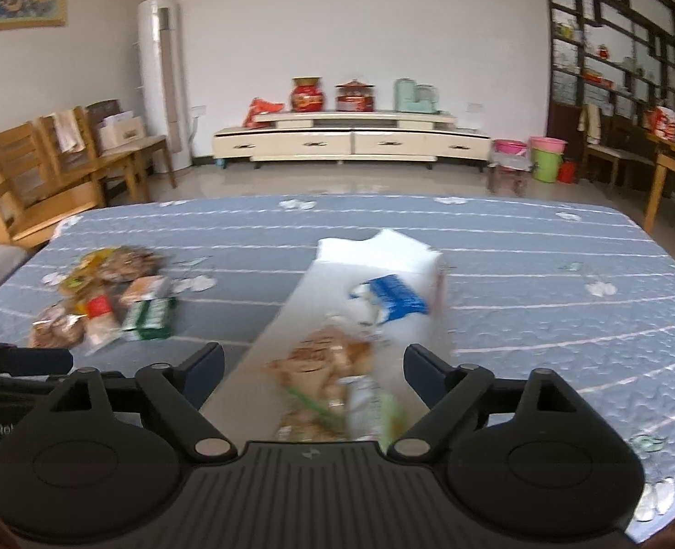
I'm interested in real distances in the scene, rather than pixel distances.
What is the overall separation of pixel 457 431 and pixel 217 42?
127.70 inches

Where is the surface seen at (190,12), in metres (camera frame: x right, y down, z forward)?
(-1.264, -2.357, 2.230)

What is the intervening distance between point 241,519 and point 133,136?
2.972 metres

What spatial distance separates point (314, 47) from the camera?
229.0cm

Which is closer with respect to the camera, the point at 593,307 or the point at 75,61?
the point at 593,307

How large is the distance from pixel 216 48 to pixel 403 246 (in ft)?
9.826

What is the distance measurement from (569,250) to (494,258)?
0.143 m

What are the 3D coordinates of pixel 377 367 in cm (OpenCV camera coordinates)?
(3.1, 6.9, 25.4)

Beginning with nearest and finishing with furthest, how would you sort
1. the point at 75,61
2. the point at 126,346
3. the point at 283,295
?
the point at 126,346, the point at 283,295, the point at 75,61

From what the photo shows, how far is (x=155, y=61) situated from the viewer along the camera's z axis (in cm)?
236.3

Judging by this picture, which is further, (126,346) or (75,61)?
(75,61)

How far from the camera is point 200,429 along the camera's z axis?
0.062m

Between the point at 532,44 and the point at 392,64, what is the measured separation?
118.7 centimetres

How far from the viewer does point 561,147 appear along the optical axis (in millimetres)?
2069

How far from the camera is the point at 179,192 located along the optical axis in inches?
90.09

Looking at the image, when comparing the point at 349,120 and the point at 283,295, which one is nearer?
the point at 283,295

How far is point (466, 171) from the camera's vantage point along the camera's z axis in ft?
7.824

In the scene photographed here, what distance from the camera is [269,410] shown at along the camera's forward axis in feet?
0.724

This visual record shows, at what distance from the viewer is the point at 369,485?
0.161ft

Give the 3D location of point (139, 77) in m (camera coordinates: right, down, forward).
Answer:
(-1.872, -1.912, 2.541)

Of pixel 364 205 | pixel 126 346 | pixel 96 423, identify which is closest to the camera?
pixel 96 423

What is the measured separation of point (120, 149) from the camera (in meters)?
2.032

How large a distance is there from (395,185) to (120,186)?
2030mm
